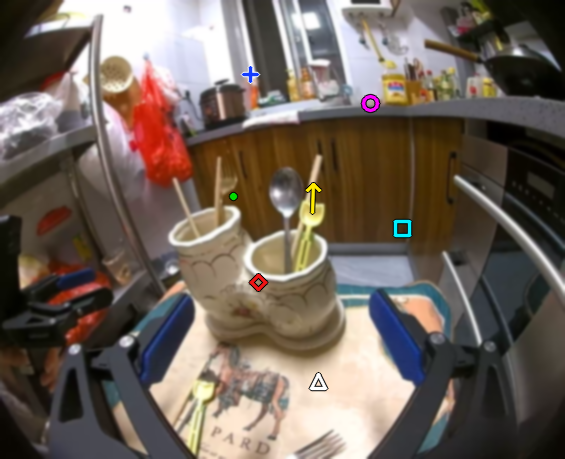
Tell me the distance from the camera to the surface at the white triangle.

18.9 centimetres

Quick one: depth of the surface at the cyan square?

101.2 centimetres

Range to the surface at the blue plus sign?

140.5 centimetres

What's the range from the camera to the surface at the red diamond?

19.2 centimetres

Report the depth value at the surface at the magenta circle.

108.4 centimetres

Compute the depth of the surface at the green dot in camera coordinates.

119.6 centimetres

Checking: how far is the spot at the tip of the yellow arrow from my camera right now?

22.6 centimetres

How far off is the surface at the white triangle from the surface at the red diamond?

12.7 centimetres

